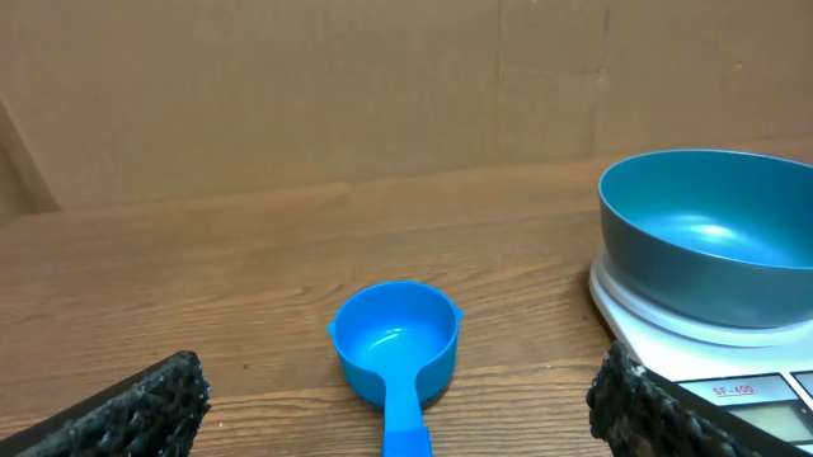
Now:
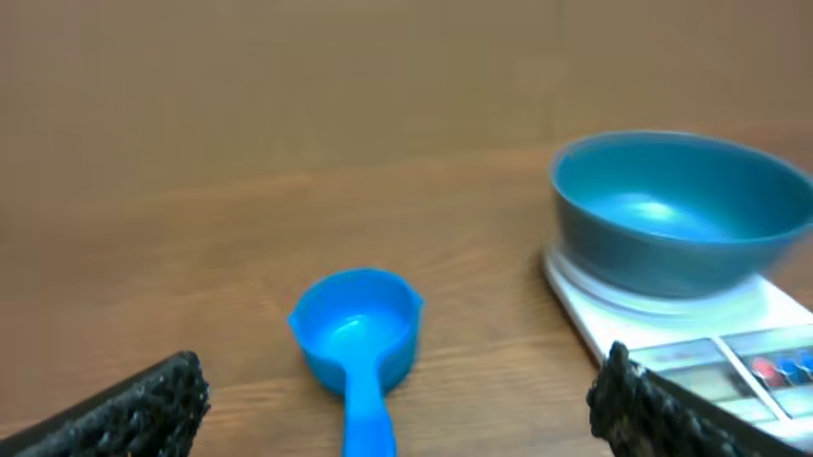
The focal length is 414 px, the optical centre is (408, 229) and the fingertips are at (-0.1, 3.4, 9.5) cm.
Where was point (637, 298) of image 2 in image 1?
[693, 325]
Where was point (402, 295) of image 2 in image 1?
[441, 309]
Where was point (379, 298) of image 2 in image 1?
[418, 312]
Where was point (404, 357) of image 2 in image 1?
[443, 373]
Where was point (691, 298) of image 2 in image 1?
[756, 330]
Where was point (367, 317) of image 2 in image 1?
[407, 331]
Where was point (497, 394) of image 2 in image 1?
[539, 418]
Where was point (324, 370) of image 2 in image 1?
[363, 381]
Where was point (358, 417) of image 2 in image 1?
[396, 431]
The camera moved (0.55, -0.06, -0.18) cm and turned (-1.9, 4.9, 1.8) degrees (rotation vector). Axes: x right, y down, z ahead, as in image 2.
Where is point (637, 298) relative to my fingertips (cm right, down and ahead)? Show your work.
Same point in image 1: (693, 325)
Lens distortion: small
With the camera's turn undone = (693, 325) rotated by (1.9, -4.9, -1.8) degrees = (644, 298)
Shift in x = 644 - 637 = 7 px, too small to triangulate
Estimated depth ≈ 28.8 cm
Right of the camera ≈ 16.1 cm
Down from the camera ≈ 4.9 cm
Offset = (right, down, depth) - fingertips = (16.1, 4.9, 28.8) - (-0.1, 3.4, 9.5) = (16.2, 1.5, 19.3) cm
Between the fingers? no
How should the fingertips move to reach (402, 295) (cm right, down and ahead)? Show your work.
Same point in image 1: (441, 309)
Lens distortion: small
With the camera's turn undone = (441, 309) rotated by (1.9, -4.9, -1.8) degrees = (408, 294)
Shift in x = 408 - 402 = 6 px, too small to triangulate
Estimated depth ≈ 30.9 cm
Right of the camera = (x - centre x) · depth / focal length = (402 - 408) · 30.9 / 414 = -0.4 cm
Down from the camera = (y - centre y) · depth / focal length = (295 - 229) · 30.9 / 414 = 4.9 cm
Offset = (right, down, depth) - fingertips = (-0.4, 4.9, 30.9) - (-0.1, 3.4, 9.5) = (-0.3, 1.5, 21.4) cm
Between the fingers? no
